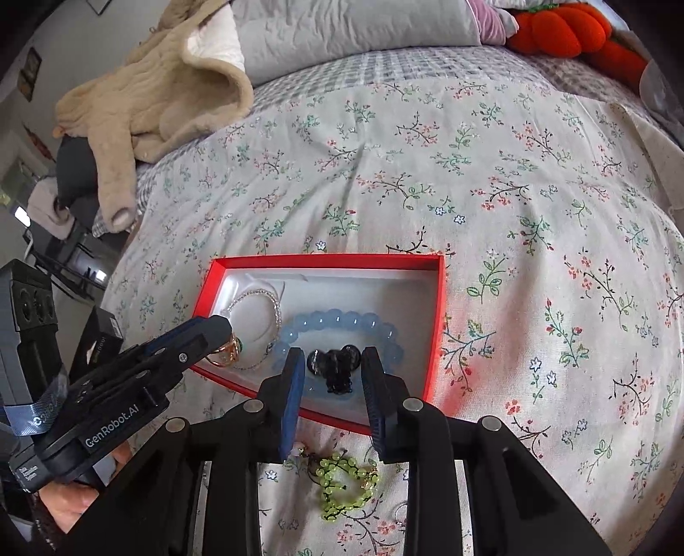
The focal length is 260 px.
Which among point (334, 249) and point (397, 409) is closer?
point (397, 409)

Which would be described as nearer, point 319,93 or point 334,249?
point 334,249

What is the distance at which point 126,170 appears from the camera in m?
0.620

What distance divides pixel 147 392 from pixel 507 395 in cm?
20.4

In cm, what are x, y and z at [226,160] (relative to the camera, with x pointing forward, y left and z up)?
(41.0, 19.7, 23.6)

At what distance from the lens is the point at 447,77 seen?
25.4cm

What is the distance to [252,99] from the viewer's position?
384mm

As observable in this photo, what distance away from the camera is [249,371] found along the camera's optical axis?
0.169 metres

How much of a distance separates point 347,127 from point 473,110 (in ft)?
0.569

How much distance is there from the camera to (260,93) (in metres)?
0.483

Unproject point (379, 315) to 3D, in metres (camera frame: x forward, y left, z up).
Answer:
(0.147, -0.026, -0.015)

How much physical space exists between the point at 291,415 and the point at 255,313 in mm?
125

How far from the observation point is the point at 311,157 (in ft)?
1.108

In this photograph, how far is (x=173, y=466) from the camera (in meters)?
0.048

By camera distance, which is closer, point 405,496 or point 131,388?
point 131,388

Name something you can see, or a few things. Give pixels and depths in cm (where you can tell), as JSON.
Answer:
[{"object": "green bead bracelet", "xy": [346, 483]}, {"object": "blue bead bracelet", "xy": [342, 320]}, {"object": "dark ornament", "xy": [335, 364], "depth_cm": 12.2}]

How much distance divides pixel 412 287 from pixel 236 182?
36.5cm

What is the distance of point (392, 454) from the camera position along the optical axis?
65mm
